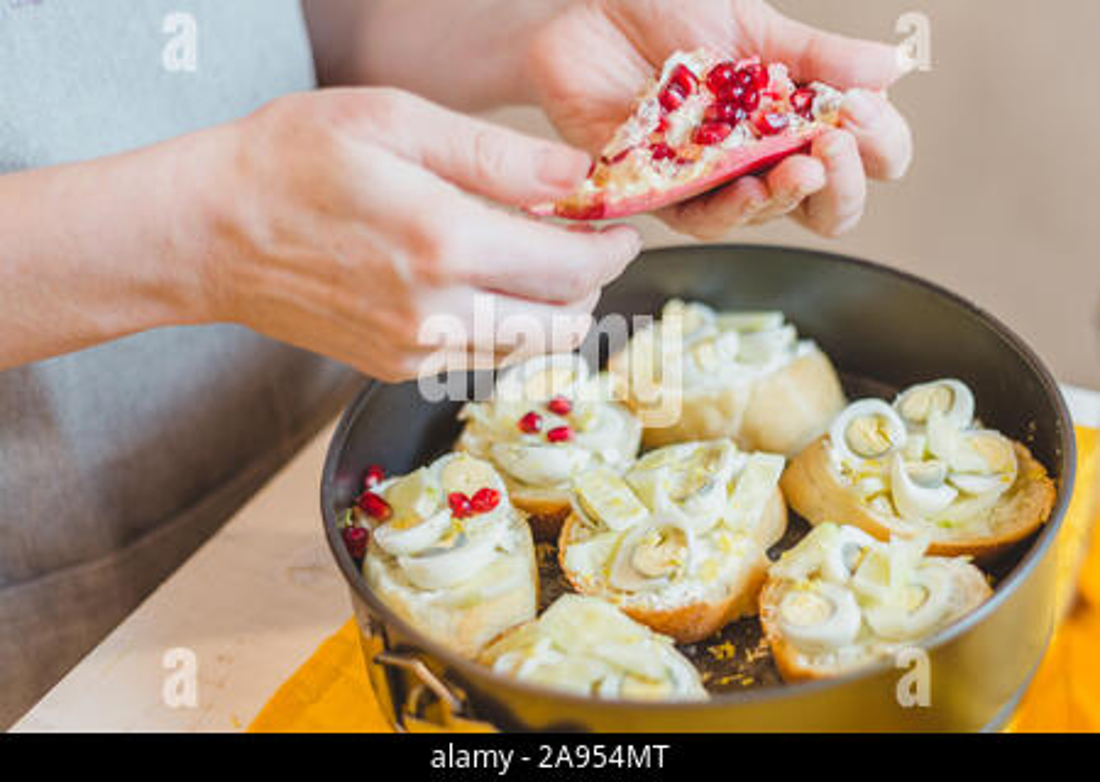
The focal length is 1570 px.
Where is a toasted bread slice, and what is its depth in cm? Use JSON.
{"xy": [974, 541], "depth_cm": 48.0}
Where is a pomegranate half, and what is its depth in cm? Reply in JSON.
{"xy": [700, 135], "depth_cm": 49.0}
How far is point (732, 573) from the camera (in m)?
0.471
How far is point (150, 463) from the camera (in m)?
0.558
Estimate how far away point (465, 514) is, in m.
0.490
